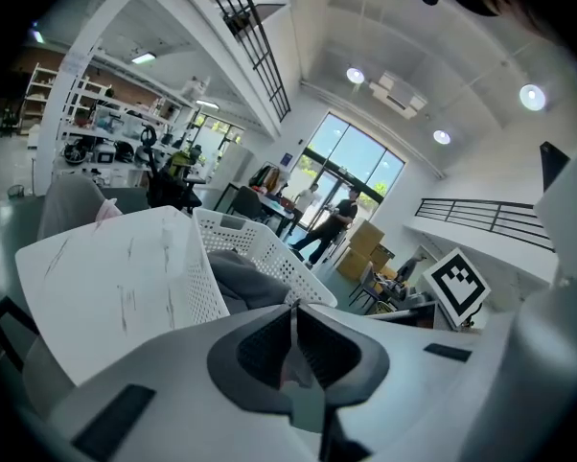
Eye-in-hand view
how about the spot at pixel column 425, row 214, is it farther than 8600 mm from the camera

No.

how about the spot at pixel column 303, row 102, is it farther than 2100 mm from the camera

Yes.

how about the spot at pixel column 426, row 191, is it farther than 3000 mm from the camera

Yes.

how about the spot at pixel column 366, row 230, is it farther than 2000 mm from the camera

Yes.

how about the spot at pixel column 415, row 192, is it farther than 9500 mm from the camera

No.

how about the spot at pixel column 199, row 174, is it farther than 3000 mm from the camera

Yes.

